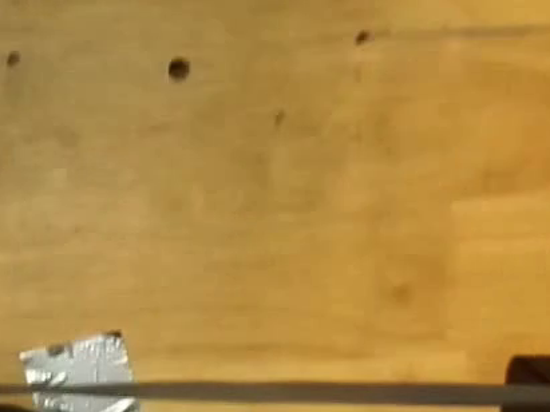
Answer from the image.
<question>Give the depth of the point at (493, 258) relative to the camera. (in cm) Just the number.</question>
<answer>48.5</answer>
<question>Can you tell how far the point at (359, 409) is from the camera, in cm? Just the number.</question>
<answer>49.6</answer>
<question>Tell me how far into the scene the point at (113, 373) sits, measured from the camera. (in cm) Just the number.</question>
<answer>45.8</answer>
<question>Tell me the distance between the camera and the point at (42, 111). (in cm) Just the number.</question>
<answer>40.9</answer>
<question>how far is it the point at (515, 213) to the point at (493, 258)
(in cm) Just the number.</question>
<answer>2.3</answer>
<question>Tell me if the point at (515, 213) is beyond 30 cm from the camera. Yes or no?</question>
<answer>Yes.</answer>
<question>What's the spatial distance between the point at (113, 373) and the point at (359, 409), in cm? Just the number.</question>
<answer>12.3</answer>
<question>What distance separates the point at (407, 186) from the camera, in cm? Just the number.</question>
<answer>46.2</answer>
